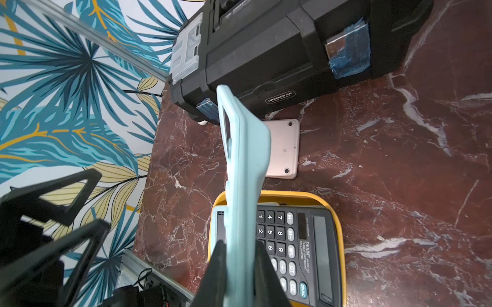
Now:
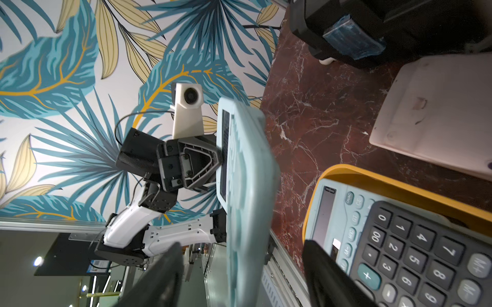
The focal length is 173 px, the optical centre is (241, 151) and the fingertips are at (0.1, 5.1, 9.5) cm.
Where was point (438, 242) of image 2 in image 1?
[276, 216]
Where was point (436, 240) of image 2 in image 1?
[275, 215]
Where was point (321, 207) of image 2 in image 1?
[218, 229]
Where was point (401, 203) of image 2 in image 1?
[259, 203]
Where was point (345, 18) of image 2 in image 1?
[207, 99]
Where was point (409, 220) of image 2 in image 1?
[263, 210]
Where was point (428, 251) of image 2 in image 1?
[274, 223]
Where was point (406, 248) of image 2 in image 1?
[266, 228]
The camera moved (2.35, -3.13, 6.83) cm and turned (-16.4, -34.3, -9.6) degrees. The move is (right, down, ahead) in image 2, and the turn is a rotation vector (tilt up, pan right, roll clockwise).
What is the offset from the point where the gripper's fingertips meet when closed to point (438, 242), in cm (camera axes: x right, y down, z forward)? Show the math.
Same point in image 1: (276, 216)
Lens distortion: small
Without the rotation = (276, 216) rotated by (16.4, 34.3, 9.6) degrees = (396, 192)
Disparity in y = 192 − 242 = -50 px
Pixels from centre = 192 − 151 = 41 px
Depth = (focal length × move down − pixels from centre × move ahead) / disparity = (173 × (-3.13) − 41 × 6.83) / (-50) = (-541.49 − 280.03) / (-50) = -821.52 / (-50) = 16.4 cm
Right of the camera ≈ 18.7 cm
Down from the camera ≈ 8.1 cm
Offset = (right, down, depth) − fingertips = (18.7, 8.1, 16.4) − (0.1, 5.1, 9.5) = (18.6, 3.0, 6.9) cm
Between the fingers? no
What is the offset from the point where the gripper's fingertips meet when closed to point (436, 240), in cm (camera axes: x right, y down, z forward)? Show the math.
Same point in image 1: (275, 215)
Lens distortion: small
Without the rotation = (275, 215) rotated by (16.4, 34.3, 9.6) degrees = (394, 190)
Disparity in y = 190 − 240 = -50 px
Pixels from centre = 190 − 151 = 39 px
Depth = (focal length × move down − pixels from centre × move ahead) / disparity = (173 × (-3.13) − 39 × 6.83) / (-50) = (-541.49 − 266.37) / (-50) = -807.86 / (-50) = 16.2 cm
Right of the camera ≈ 18.3 cm
Down from the camera ≈ 7.8 cm
Offset = (right, down, depth) − fingertips = (18.3, 7.8, 16.2) − (0.1, 5.1, 9.5) = (18.2, 2.7, 6.7) cm
Between the fingers? no
